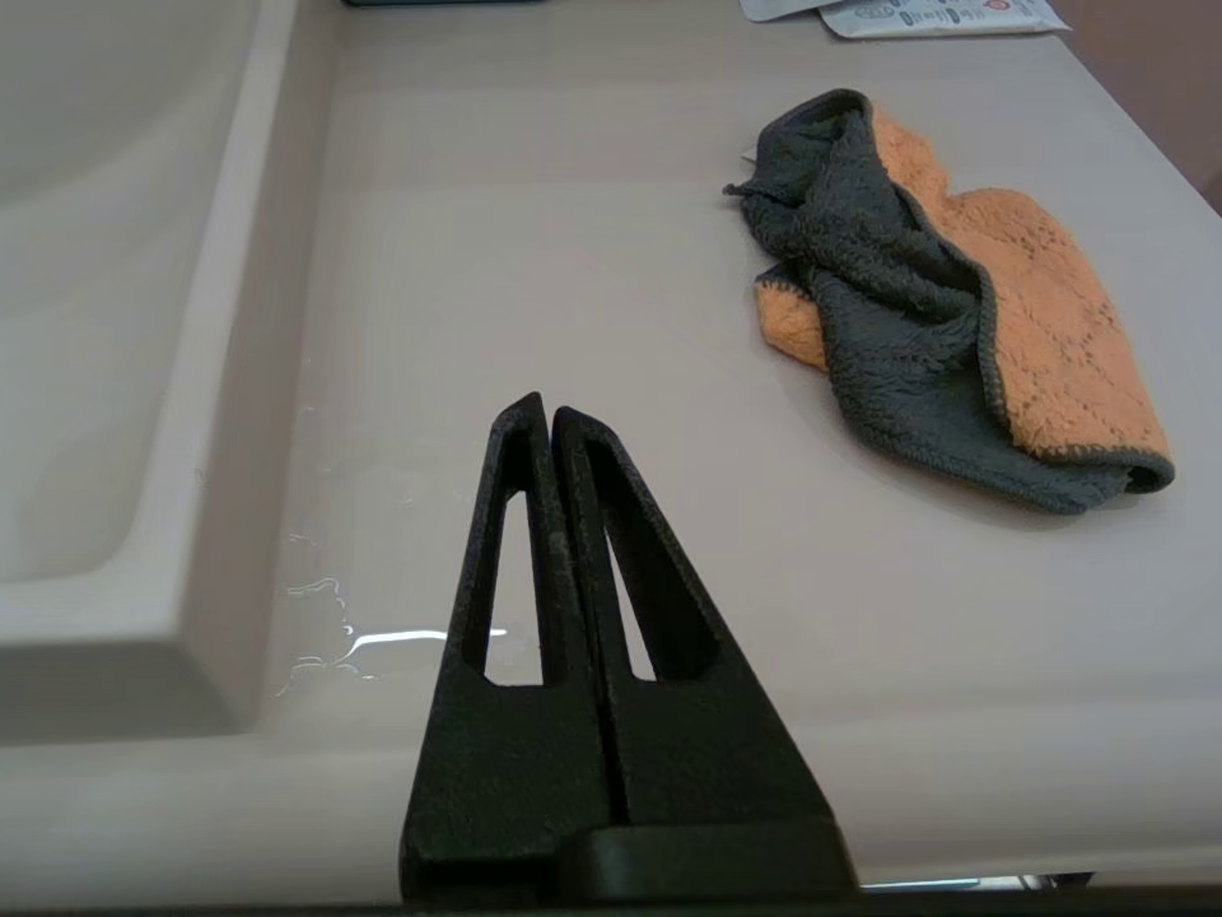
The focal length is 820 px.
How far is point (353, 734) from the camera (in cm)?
22.4
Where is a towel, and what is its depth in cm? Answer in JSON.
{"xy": [932, 294], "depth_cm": 27.4}
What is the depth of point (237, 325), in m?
0.236
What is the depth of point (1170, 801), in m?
0.218
